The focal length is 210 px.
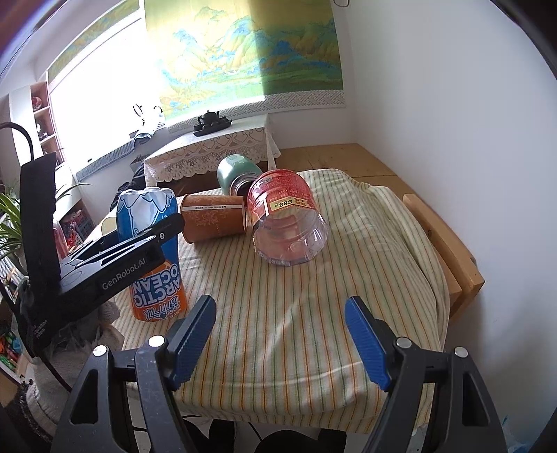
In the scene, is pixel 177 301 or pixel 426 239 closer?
pixel 177 301

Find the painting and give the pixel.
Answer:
(244, 49)

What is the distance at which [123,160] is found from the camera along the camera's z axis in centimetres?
153.6

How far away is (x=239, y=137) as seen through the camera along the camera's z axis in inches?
36.91

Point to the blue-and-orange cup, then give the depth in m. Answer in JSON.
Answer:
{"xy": [158, 292], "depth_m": 0.173}

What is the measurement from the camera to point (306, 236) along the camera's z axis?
8.86 inches

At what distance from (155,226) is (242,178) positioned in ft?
0.61

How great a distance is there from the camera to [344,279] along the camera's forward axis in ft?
0.70

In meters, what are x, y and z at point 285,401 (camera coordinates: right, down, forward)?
(0.005, 0.126, 0.135)

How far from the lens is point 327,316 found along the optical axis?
7.33 inches

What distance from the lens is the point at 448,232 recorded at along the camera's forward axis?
10.94 inches

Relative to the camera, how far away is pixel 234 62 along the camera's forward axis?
1.16 metres

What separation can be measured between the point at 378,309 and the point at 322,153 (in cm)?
148.8

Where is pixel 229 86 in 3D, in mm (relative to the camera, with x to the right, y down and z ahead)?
(-383, -1171, 1292)

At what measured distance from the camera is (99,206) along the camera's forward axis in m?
1.81

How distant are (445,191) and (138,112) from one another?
2.89m

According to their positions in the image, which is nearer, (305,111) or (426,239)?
(426,239)

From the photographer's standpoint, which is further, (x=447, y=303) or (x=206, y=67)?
(x=206, y=67)

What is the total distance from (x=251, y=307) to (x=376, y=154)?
4.734 feet

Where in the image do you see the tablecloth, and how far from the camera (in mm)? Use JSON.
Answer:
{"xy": [279, 314], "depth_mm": 202}
